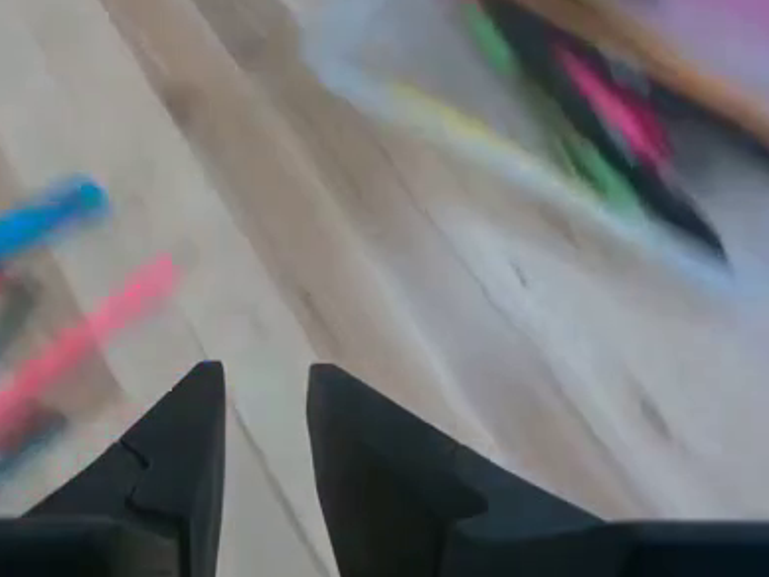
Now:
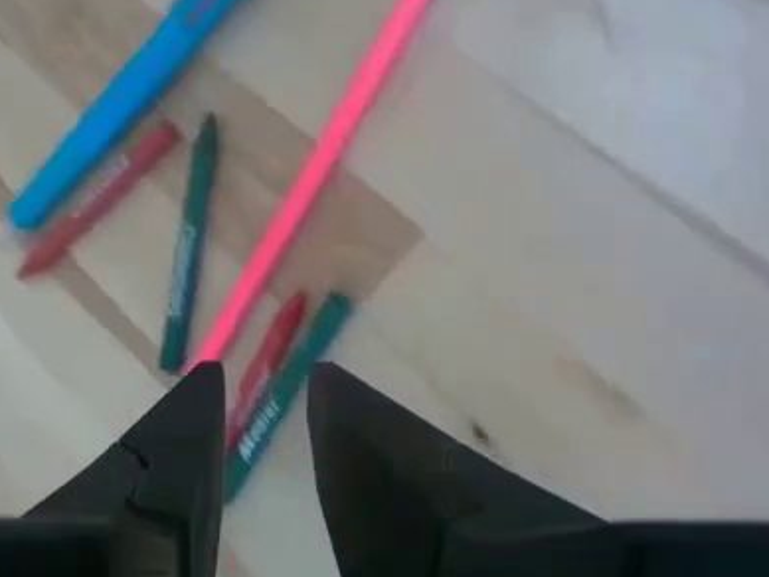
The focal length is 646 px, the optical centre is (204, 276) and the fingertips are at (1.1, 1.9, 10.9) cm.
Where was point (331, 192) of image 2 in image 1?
[85, 354]
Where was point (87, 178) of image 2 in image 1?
out of view
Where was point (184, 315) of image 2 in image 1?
out of view
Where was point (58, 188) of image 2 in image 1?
out of view
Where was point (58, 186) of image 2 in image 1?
out of view
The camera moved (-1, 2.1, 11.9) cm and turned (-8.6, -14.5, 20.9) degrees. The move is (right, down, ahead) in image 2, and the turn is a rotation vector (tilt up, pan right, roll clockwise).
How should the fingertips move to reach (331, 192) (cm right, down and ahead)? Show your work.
Same point in image 1: (85, 354)
Lens distortion: small
Without the rotation = (85, 354) rotated by (8.6, 14.5, -20.9) degrees = (264, 265)
Parallax in y = 265 - 192 = 73 px
Pixels from centre = 265 - 276 = -11 px
Depth = (focal length * move down - pixels from centre * move ahead) / parallax = (646 * 2.1 - (-11) * 11.9) / 73 = (1356.6 - (-130.9)) / 73 = 1487.5 / 73 = 20.4 cm
Right of the camera = (x - centre x) * depth / focal length = (331 - 204) * 20.4 / 646 = 4.0 cm
Down from the camera = (y - centre y) * depth / focal length = (192 - 276) * 20.4 / 646 = -2.7 cm
Offset = (right, down, depth) - fingertips = (4.0, -2.7, 20.4) - (1.1, 1.9, 10.9) = (2.9, -4.6, 9.5) cm
Between the fingers? no
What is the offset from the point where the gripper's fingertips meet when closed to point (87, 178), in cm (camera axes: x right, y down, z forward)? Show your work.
Same point in image 1: out of view, so can't triangulate
Depth: about 24.0 cm
Right of the camera = (x - centre x) * depth / focal length = (87 - 204) * 24.0 / 646 = -4.3 cm
Down from the camera = (y - centre y) * depth / focal length = (178 - 276) * 24.0 / 646 = -3.6 cm
Offset = (right, down, depth) - fingertips = (-4.3, -3.6, 24.0) - (1.1, 1.9, 10.9) = (-5.4, -5.5, 13.1) cm
Between the fingers? no
